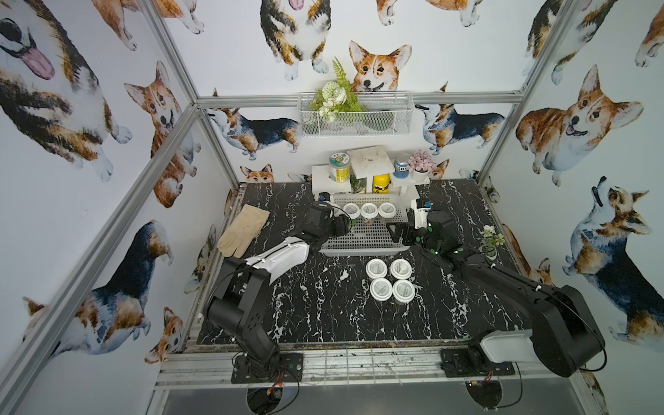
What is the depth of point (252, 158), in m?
1.168
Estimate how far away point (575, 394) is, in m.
0.715
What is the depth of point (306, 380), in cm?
73.5
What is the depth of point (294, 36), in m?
0.802
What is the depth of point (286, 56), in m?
0.850
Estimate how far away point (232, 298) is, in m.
0.486
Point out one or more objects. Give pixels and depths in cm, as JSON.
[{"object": "pink flower pot", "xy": [420, 164], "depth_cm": 94.2}, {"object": "blue white small jar", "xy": [401, 171], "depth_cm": 100.0}, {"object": "aluminium frame rail front", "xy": [175, 370], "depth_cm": 76.2}, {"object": "small green plant pot", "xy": [358, 185], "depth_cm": 111.9}, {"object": "artificial green fern flowers", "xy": [339, 96], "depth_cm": 78.2}, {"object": "yellow sunflower seed can", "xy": [340, 162], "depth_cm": 96.7}]
